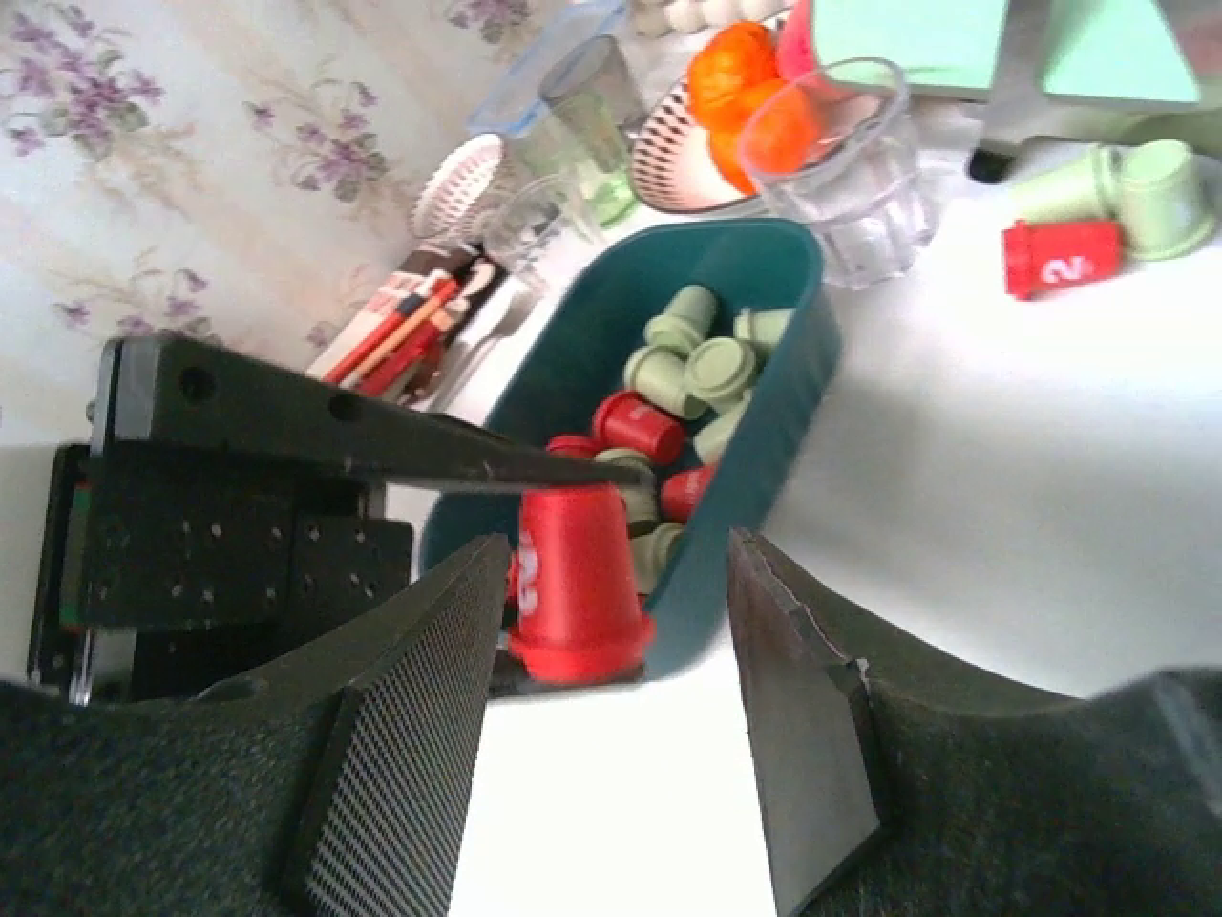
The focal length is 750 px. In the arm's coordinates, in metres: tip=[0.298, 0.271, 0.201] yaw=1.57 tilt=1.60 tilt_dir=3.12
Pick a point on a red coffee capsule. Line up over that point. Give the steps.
Red coffee capsule: pixel (583, 631)
Spot straight below the gripper: (880, 806)
Offset right in the image ≈ -0.020 m
Offset up in the image ≈ 0.001 m
Image right, in the arm's axes = (cos(yaw), sin(yaw)) = (cos(1.57), sin(1.57)) = (0.001, 1.000)
Image up, in the arm's axes = (-sin(yaw), cos(yaw)) = (-1.000, 0.001)
Move = offset right × image right + offset up × image up = -0.020 × (0.001, 1.000) + 0.001 × (-1.000, 0.001) = (-0.001, -0.020) m
Target = tip + move = (0.298, 0.271) + (-0.001, -0.020) = (0.297, 0.251) m
Length of the move = √((-0.001)² + (-0.020)²) = 0.02002 m
Lined up before moving (within 0.02 m)? 0.02002 ≥ 0.02, so no
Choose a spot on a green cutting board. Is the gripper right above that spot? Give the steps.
Green cutting board: pixel (1114, 48)
Spot straight below the gripper: (880, 806)
Offset right in the image ≈ 0.183 m
Offset up in the image ≈ 0.247 m
Image right, in the arm's axes = (cos(yaw), sin(yaw)) = (cos(1.57), sin(1.57)) = (0.001, 1.000)
Image up, in the arm's axes = (-sin(yaw), cos(yaw)) = (-1.000, 0.001)
Move = offset right × image right + offset up × image up = 0.183 × (0.001, 1.000) + 0.247 × (-1.000, 0.001) = (-0.247, 0.183) m
Target = tip + move = (0.298, 0.271) + (-0.247, 0.183) = (0.051, 0.454) m
Length of the move = √((-0.247)² + 0.183²) = 0.307 m
Lined up (within 0.02 m)? 0.307 ≥ 0.02, so no
